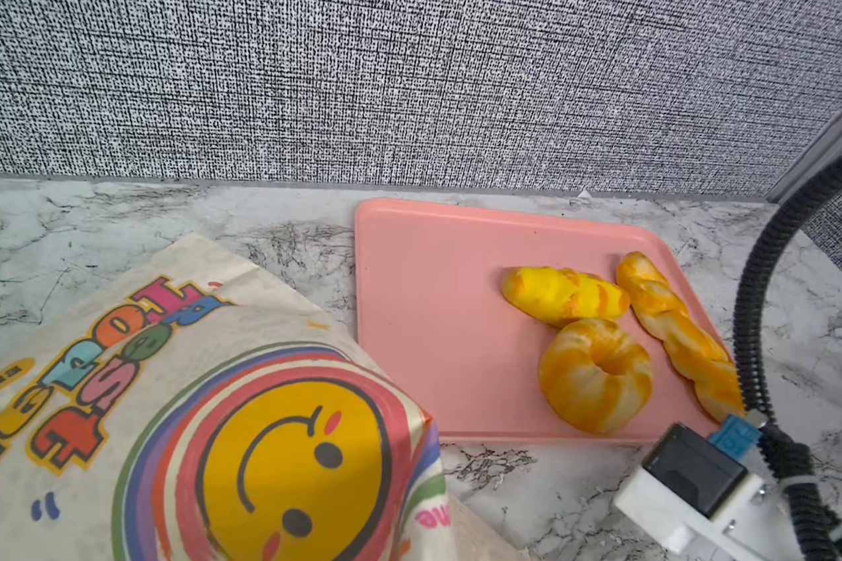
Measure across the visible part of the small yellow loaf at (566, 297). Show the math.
Actual size ≈ 12.2 cm
Edge pixels: (505, 297), (628, 297)
Apparent size = 628 - 505 = 123 px
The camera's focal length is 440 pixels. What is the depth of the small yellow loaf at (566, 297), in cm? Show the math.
Depth = focal length · actual size / apparent size = 440 · 12.2 / 123 = 43.6 cm
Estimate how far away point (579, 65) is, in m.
0.499
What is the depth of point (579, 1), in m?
0.450
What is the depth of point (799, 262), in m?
0.606
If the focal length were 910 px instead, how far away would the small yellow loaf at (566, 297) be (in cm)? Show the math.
Depth = focal length · actual size / apparent size = 910 · 12.2 / 123 = 90.3 cm
